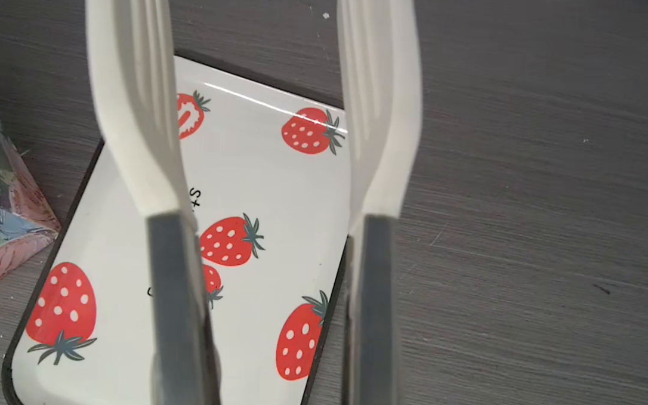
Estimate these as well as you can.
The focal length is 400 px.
Depth to the point at (580, 226), please.
Answer:
The depth is 42.2cm.
How much depth separates the point at (42, 160) from the point at (476, 45)?
Answer:
My estimate is 7.3cm.
Need the closer of the point at (641, 166) and the cream strawberry tray seen at (117, 392) to the camera.
Answer:
Going with the cream strawberry tray seen at (117, 392).
Do you think the point at (126, 269) or the point at (643, 50) is closer to the camera?
Answer:
Closer: the point at (126, 269)
distance from the point at (616, 291) to the cream strawberry tray seen at (117, 392)?
Answer:
The distance is about 47.9cm.
The point at (616, 291) — depth?
Answer:
It's about 40.7cm away.
What's the 3D distance the point at (643, 50) to the point at (580, 226)?
Answer:
About 20.8cm.
How far from the point at (476, 45) is the point at (42, 160)?
Answer:
~47.3cm
